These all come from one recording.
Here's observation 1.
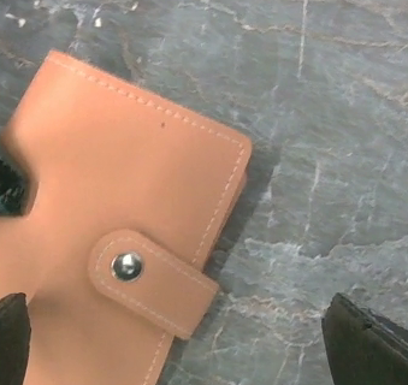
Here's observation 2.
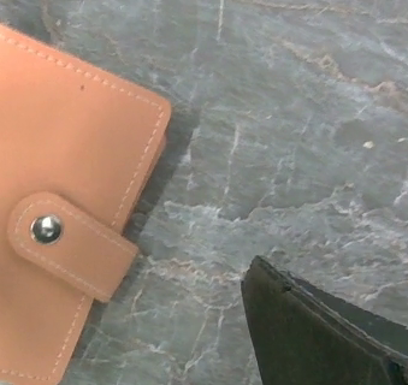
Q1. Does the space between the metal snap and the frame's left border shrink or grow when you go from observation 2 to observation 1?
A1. Grow

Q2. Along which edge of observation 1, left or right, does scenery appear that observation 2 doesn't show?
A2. Left

